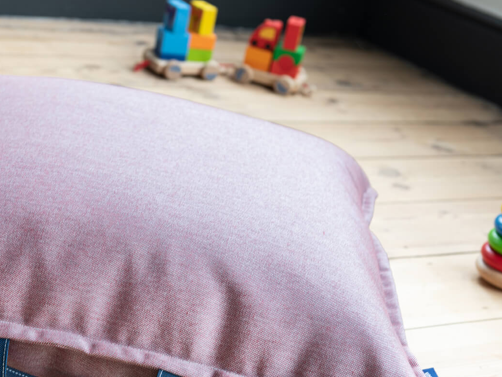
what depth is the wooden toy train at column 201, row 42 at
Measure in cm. 220.7
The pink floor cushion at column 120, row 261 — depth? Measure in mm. 1144
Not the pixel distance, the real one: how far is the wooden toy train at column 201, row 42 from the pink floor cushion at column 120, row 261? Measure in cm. 113.3
